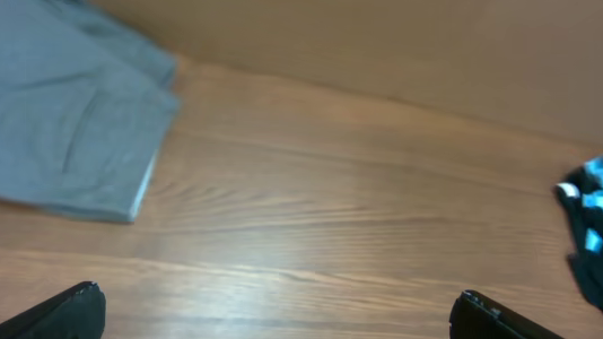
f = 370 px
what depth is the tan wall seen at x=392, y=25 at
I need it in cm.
60.3 centimetres.
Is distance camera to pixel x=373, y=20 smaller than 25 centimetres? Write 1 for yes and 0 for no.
0
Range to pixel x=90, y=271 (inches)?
18.2 inches.
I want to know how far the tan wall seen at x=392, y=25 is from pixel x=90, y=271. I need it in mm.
577 millimetres.
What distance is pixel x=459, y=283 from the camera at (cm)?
66.0 centimetres.
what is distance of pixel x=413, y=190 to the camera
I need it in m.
0.712 metres.
